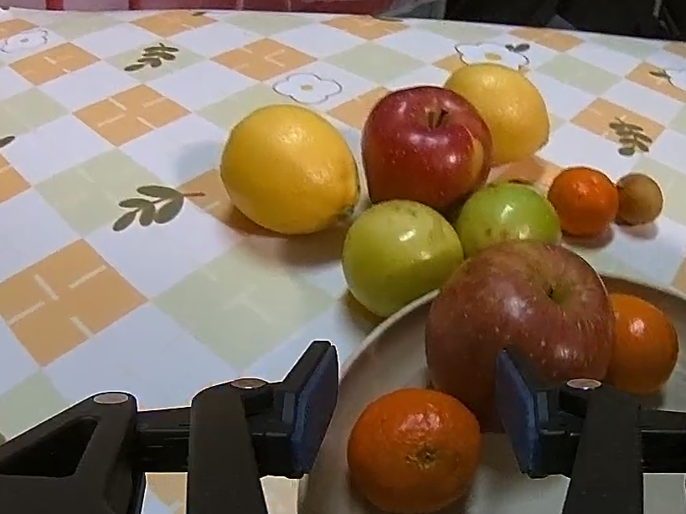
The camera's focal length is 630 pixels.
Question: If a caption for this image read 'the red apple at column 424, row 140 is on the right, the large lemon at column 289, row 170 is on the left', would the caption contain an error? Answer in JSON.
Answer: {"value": "no"}

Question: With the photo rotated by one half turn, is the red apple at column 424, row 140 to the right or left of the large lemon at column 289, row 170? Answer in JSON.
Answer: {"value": "left"}

